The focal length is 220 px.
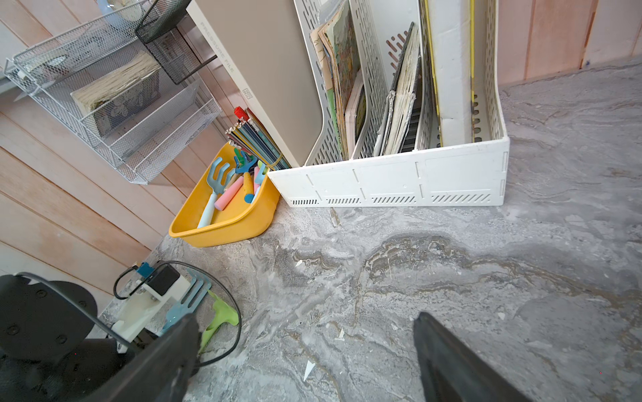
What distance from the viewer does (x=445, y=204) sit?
0.986 ft

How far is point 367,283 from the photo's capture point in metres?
0.29

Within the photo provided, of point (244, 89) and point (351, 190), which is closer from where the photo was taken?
point (244, 89)

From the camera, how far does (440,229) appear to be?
0.945ft

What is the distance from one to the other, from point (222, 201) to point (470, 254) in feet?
1.73

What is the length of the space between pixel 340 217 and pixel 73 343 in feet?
1.07

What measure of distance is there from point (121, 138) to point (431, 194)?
69.7 centimetres

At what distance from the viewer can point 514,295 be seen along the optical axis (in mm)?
214

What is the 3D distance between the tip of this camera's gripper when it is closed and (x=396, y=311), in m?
0.20

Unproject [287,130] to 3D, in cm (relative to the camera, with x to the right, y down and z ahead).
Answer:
(-3.2, -9.9, 35.1)

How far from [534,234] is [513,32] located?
1.123ft

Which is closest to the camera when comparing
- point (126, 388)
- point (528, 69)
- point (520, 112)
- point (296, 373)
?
point (126, 388)

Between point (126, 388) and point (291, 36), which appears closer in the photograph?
point (126, 388)

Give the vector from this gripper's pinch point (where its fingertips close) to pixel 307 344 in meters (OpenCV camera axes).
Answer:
(-0.002, 0.117, 0.180)

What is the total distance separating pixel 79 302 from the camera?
182 mm

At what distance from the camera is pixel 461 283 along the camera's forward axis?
24.0 cm

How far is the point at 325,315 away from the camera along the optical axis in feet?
0.94

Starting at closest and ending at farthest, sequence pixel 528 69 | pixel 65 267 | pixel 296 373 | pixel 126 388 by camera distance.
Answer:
pixel 126 388, pixel 296 373, pixel 528 69, pixel 65 267

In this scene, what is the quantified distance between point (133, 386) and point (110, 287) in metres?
0.79

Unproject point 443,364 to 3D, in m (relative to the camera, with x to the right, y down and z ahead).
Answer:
(0.046, 0.053, 0.077)

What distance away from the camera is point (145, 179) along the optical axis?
602mm

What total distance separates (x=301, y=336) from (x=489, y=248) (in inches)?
9.50

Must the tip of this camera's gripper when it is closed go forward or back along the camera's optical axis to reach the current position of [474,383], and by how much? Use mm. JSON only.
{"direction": "back", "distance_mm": 33}

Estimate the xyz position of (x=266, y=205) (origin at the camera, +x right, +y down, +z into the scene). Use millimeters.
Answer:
(-79, 12, 426)

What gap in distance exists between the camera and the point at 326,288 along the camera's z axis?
311 mm

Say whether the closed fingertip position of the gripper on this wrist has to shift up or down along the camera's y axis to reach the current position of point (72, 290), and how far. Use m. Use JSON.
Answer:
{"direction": "down", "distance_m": 0.019}
